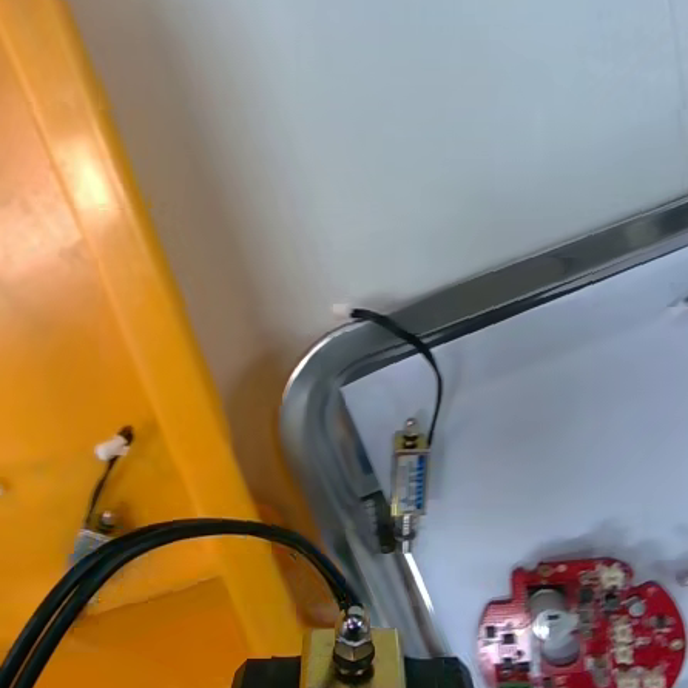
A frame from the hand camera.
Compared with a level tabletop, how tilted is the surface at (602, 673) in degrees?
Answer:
13
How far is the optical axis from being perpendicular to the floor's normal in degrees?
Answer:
79
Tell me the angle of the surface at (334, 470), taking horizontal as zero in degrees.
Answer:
59
